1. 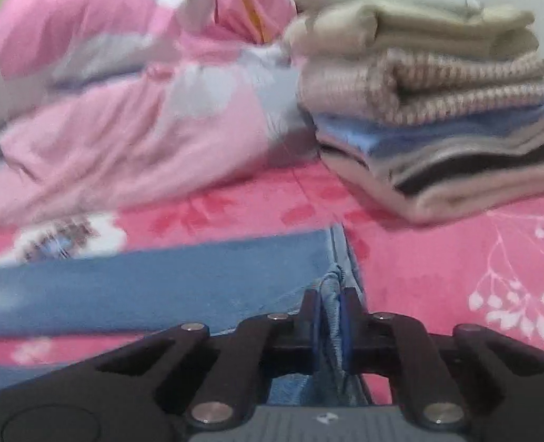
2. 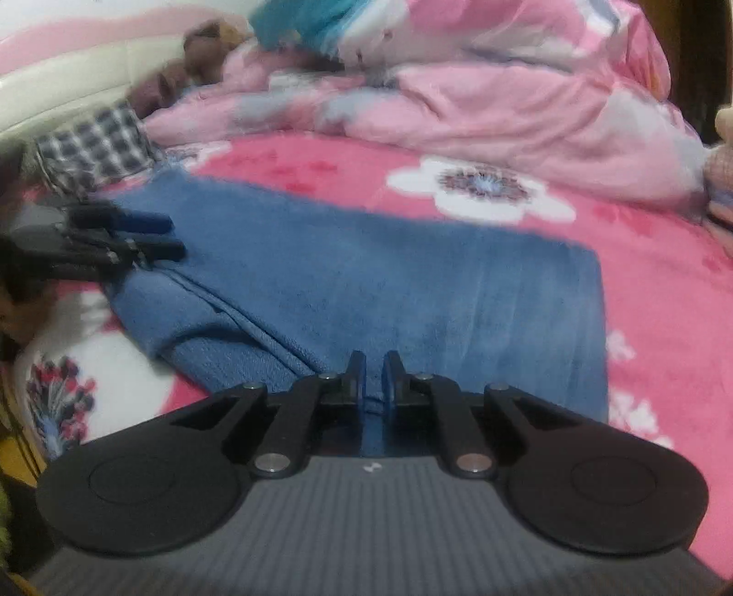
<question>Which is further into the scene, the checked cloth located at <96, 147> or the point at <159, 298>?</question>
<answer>checked cloth located at <96, 147></answer>
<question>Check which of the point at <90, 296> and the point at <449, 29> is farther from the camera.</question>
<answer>point at <449, 29></answer>
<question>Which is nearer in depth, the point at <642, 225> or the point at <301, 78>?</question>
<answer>point at <642, 225></answer>
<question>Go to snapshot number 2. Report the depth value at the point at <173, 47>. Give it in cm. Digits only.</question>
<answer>99.2</answer>
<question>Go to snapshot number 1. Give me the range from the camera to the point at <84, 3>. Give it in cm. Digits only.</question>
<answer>61.8</answer>
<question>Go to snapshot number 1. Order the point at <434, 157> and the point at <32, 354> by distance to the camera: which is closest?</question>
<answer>point at <32, 354></answer>
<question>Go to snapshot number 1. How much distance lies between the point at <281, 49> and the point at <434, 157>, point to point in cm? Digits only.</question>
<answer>54.6</answer>
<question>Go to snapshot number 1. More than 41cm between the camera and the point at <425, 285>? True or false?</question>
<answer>False.</answer>
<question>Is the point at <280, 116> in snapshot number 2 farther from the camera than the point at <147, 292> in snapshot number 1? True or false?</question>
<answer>True.</answer>
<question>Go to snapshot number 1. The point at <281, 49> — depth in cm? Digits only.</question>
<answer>76.9</answer>
